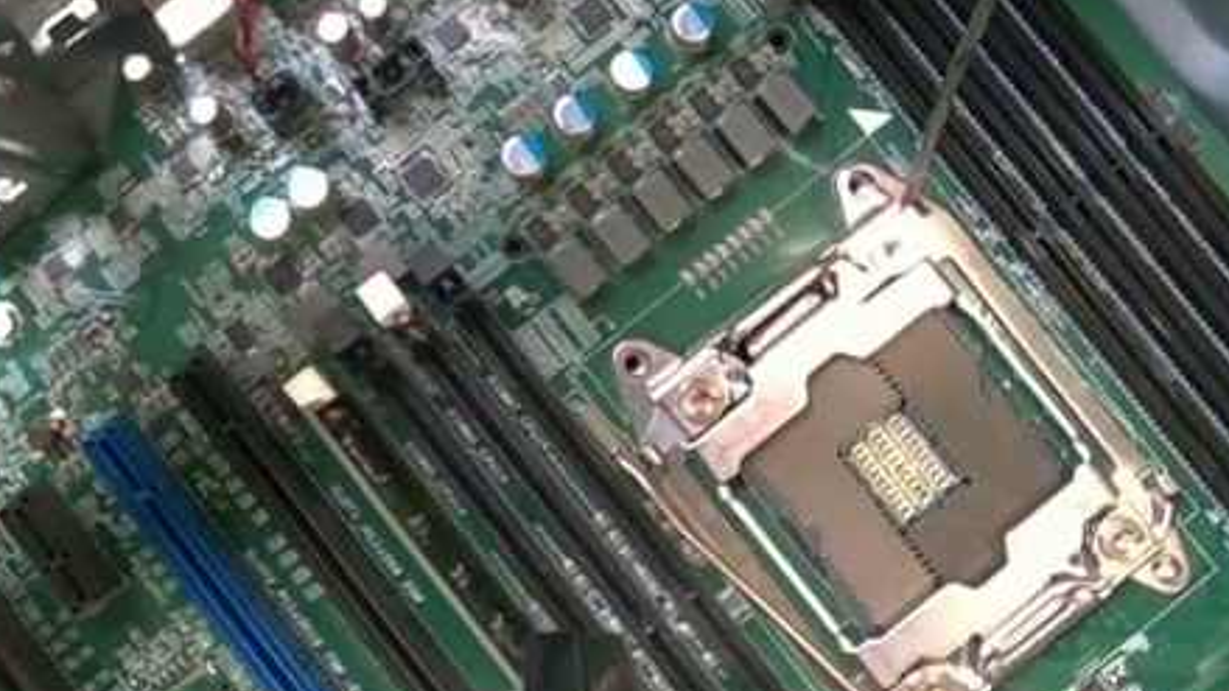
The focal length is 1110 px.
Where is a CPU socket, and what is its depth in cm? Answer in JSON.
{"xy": [886, 449], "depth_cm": 21.3}
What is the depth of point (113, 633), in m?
0.213
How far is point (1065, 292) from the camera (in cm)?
21.0
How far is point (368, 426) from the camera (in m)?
0.213
